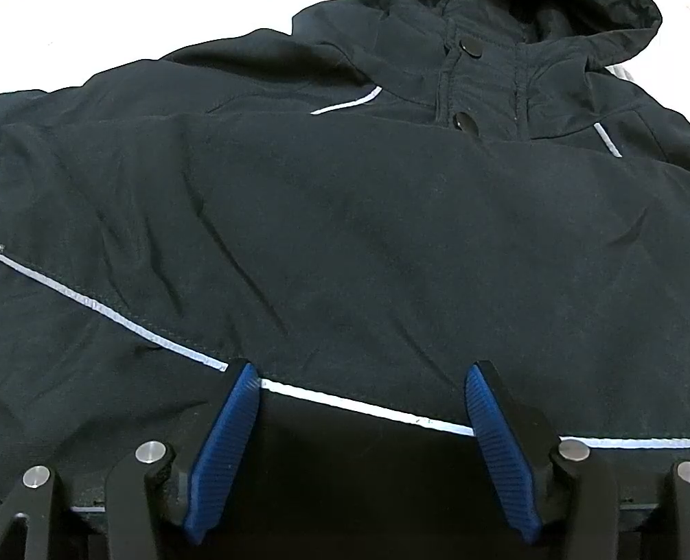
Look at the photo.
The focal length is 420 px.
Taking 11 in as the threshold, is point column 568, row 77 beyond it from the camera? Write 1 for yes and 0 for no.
0

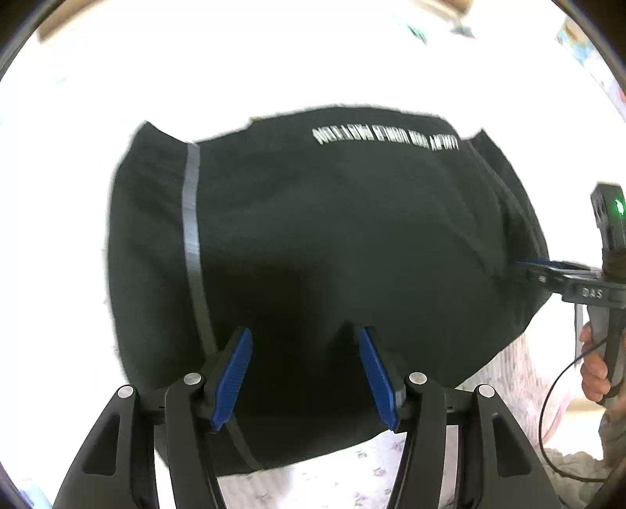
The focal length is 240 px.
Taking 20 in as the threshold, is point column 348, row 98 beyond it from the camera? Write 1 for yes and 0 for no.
0

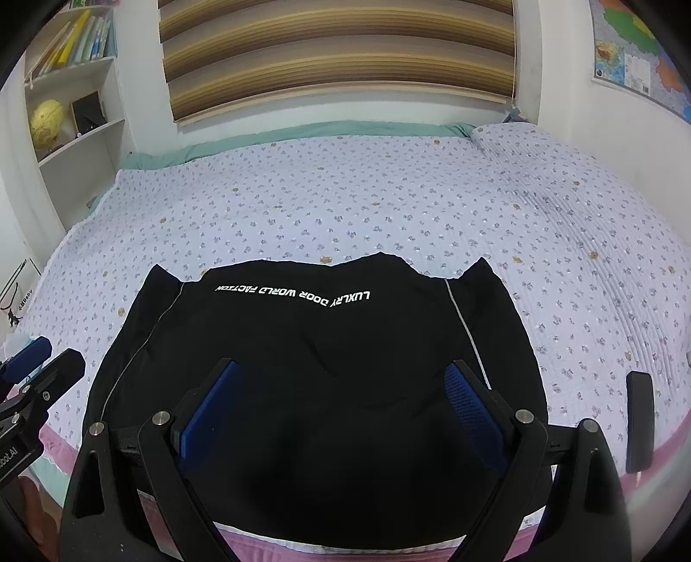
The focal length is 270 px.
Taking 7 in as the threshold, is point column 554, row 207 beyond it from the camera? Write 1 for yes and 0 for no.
1

